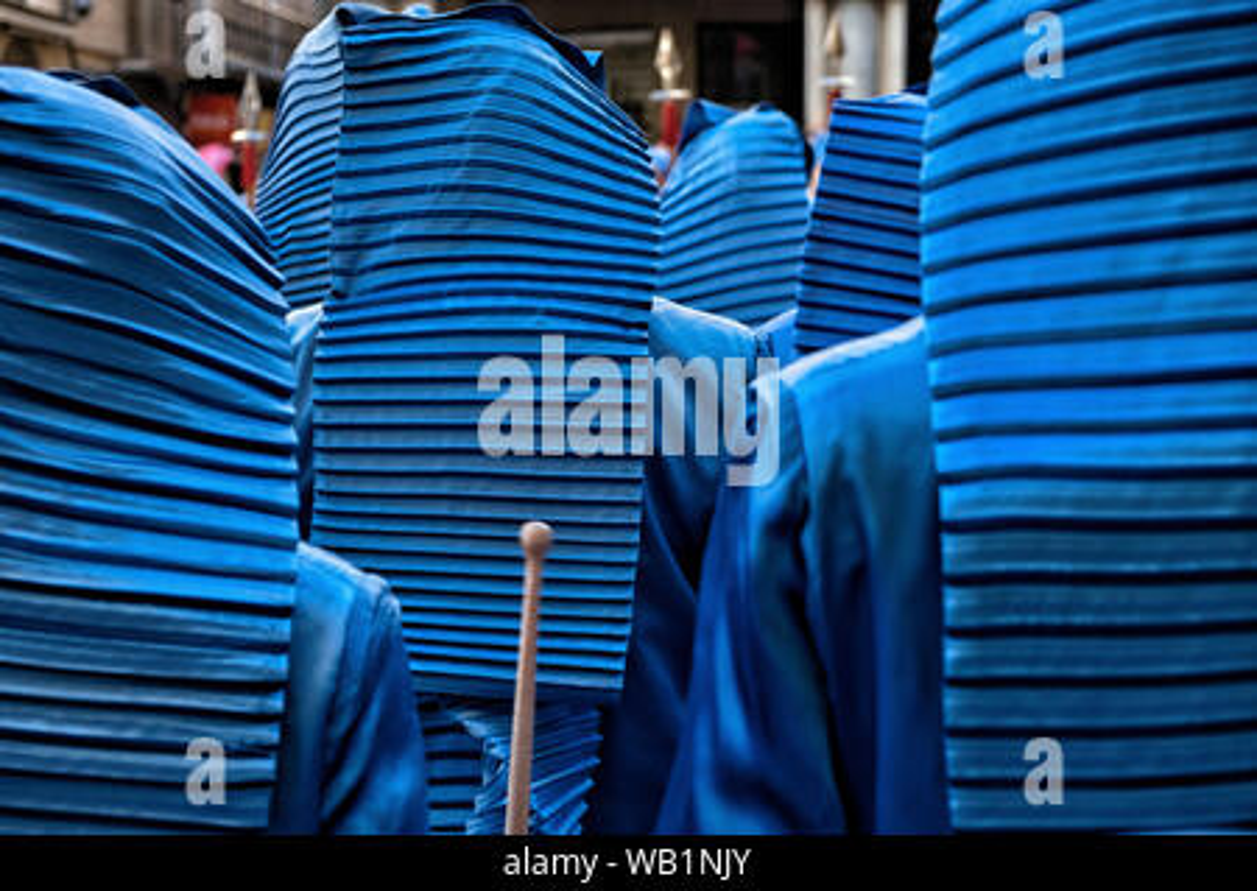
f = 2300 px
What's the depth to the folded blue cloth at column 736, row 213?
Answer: 4.38 metres
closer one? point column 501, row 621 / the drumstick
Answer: the drumstick
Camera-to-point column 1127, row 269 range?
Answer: 1.96 metres
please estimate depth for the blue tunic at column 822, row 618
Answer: 2.01 metres
